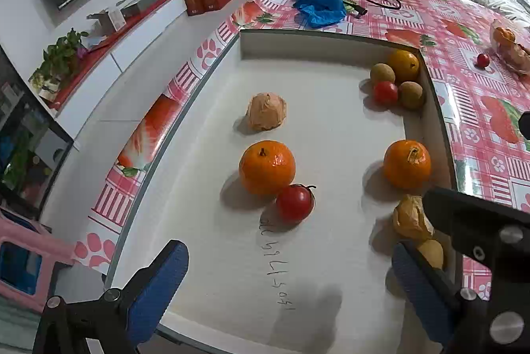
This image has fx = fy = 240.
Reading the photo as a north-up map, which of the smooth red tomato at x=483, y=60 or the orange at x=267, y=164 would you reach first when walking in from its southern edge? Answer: The orange.
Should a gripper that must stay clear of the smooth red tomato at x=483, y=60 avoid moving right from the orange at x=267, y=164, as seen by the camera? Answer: Yes.
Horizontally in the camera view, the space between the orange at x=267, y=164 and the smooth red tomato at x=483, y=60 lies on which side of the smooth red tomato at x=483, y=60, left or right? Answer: Left.
